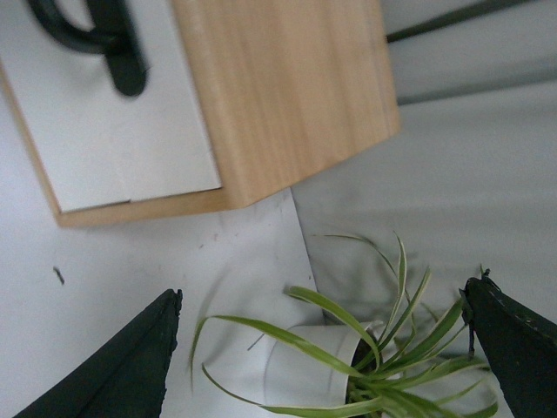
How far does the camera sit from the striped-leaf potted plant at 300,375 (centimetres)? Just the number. 43.1
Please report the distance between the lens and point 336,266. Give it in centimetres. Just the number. 54.1
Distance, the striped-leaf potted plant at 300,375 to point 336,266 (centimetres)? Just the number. 17.4
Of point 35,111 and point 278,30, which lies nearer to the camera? point 278,30
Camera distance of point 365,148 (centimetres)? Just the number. 27.8
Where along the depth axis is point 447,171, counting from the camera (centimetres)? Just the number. 39.2
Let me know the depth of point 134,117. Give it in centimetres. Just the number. 17.7
